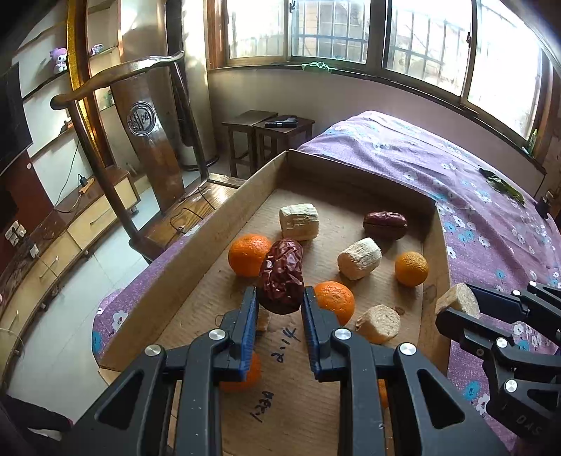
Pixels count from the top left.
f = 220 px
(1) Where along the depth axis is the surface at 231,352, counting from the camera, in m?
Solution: Maybe 0.073 m.
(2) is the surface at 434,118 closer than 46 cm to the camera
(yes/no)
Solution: no
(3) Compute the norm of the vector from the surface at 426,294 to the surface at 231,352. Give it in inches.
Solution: Close to 7.2 in.
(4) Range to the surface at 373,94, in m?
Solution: I'd say 1.031 m.
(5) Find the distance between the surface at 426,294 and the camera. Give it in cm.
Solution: Its depth is about 16.5 cm.
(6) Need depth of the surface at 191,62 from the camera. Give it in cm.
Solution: Roughly 111.9 cm.
